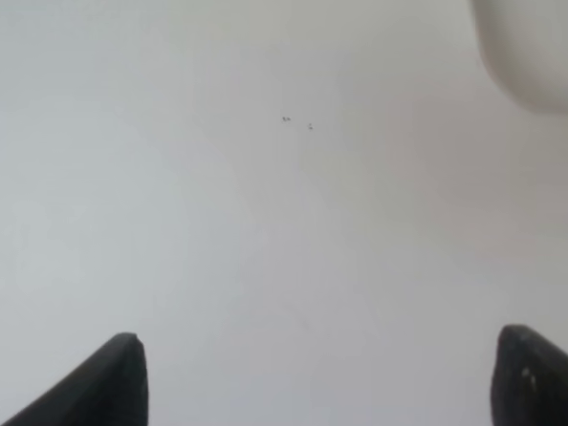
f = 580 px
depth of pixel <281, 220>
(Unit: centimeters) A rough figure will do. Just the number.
21
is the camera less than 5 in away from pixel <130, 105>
no
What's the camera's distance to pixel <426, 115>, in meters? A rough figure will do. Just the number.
0.19
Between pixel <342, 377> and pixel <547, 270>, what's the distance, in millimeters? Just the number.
80
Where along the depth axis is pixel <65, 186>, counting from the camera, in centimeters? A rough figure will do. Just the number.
21
